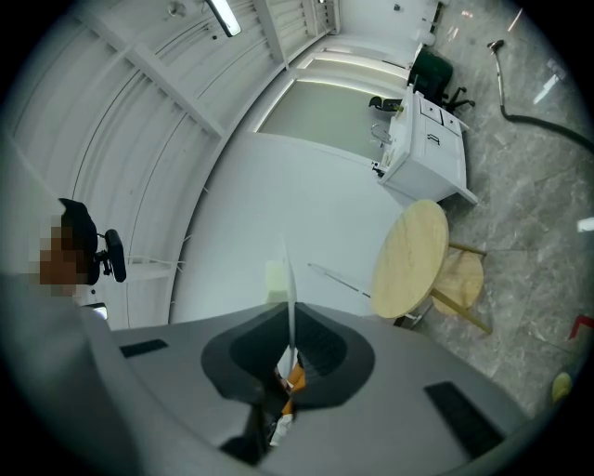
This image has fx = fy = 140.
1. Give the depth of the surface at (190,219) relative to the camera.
65.3 inches.
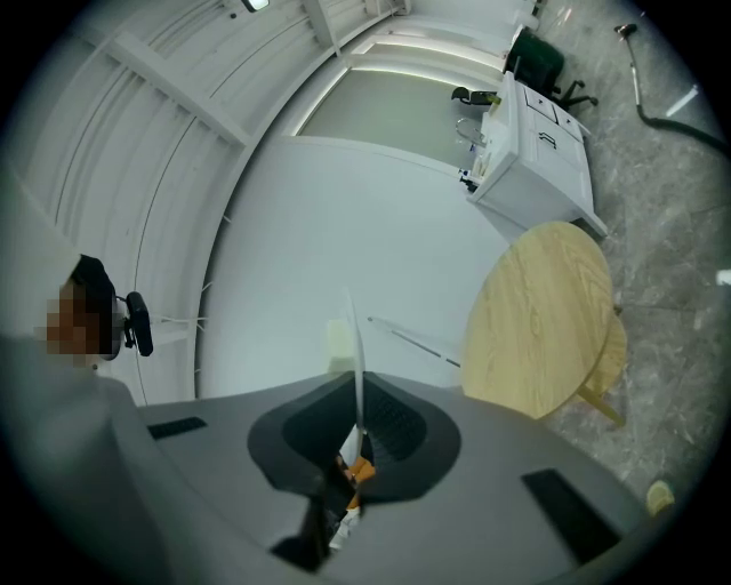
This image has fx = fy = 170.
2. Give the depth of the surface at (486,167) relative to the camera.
33.5 inches.
